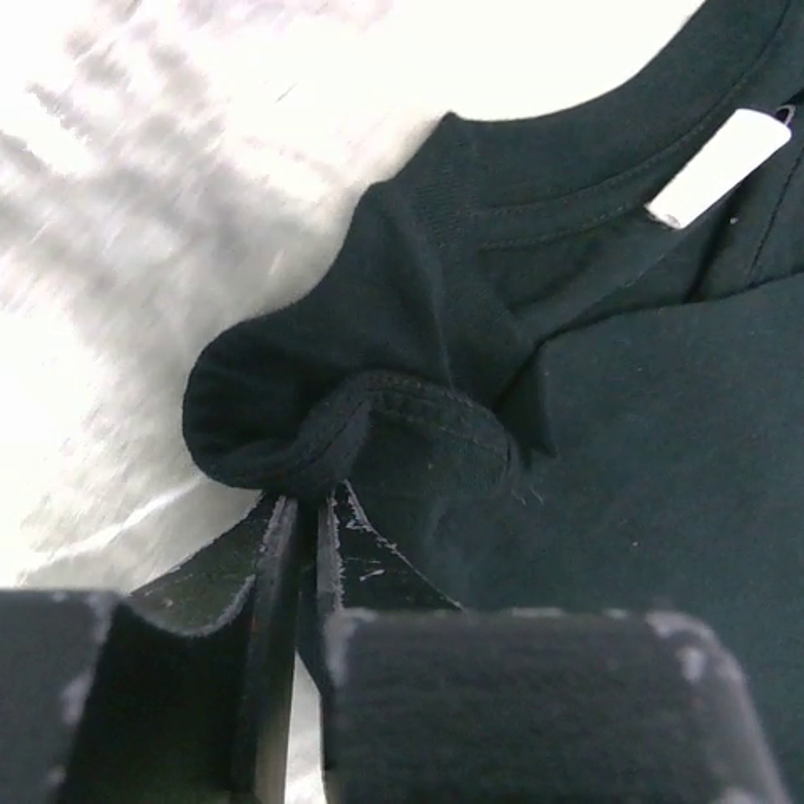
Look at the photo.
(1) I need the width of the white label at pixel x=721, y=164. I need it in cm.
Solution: Close to 1.3 centimeters.
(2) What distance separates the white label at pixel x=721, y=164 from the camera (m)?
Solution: 0.154 meters, roughly.
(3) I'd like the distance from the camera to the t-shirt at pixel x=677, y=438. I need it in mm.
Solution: 181 millimeters.
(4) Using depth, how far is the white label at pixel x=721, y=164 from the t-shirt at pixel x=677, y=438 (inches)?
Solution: Estimated: 2.8 inches.
